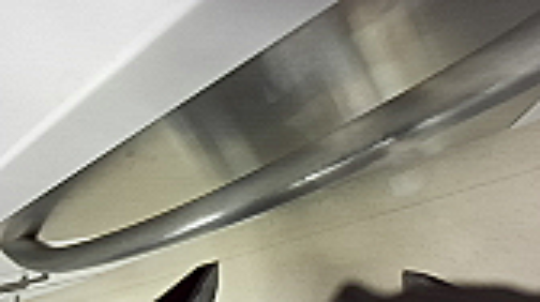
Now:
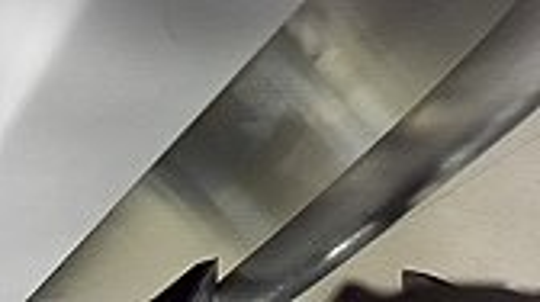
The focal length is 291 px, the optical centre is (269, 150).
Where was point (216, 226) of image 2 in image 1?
[257, 148]
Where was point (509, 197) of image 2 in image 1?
[502, 213]
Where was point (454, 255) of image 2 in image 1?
[434, 251]
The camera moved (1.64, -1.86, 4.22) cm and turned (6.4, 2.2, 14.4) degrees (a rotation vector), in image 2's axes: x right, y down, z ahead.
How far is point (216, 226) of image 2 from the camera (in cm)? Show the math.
Match in image 1: (257, 148)
Lens distortion: small
Corrected for the turn = (257, 148) rotated by (-6.4, -2.2, -14.4) degrees = (250, 185)
Shift in y = 185 - 226 = -41 px
Pixels from centre = 185 - 150 = 35 px
Depth = (focal length * move down - pixels from centre * move ahead) / shift = (291 * (-1.86) - 35 * 4.22) / (-41) = (-541.26 - 147.7) / (-41) = -688.96 / (-41) = 16.8 cm
